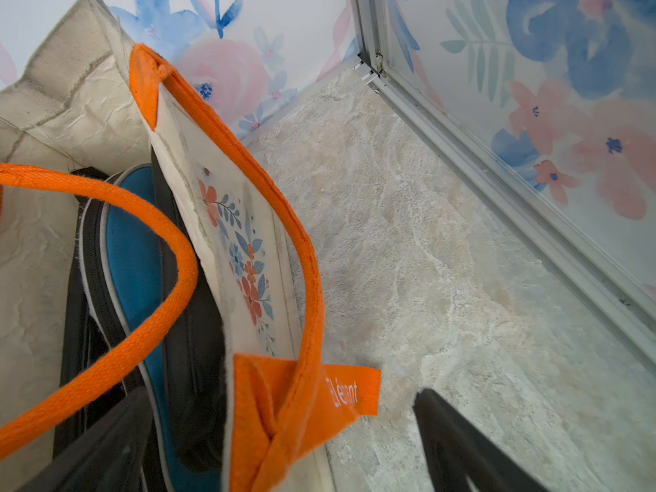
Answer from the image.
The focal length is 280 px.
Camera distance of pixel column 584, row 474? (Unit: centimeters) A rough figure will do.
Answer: 24 centimeters
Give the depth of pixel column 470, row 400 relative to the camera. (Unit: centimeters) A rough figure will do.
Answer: 28 centimeters
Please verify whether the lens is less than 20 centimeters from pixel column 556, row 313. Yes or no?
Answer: No
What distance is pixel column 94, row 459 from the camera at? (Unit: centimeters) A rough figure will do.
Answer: 6 centimeters
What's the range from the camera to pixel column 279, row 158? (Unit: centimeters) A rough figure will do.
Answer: 45 centimeters
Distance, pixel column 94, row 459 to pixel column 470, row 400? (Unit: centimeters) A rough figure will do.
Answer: 30 centimeters
